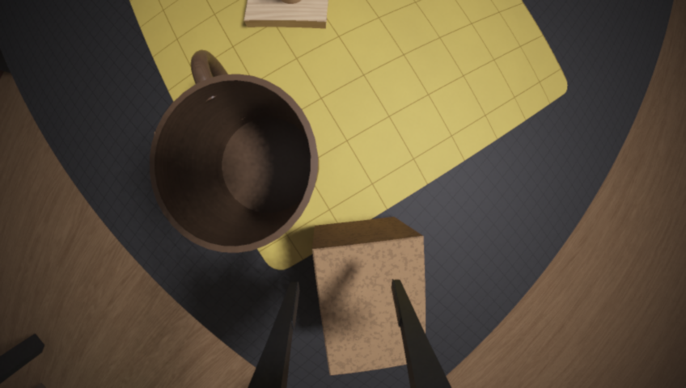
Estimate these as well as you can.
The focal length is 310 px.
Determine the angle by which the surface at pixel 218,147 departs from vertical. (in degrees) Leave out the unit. 0
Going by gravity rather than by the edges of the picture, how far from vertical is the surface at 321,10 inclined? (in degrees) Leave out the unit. 90
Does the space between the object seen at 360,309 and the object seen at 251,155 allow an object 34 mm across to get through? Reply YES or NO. NO
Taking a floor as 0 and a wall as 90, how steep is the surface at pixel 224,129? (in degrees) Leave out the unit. 90
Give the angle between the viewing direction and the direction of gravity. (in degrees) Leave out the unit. 6
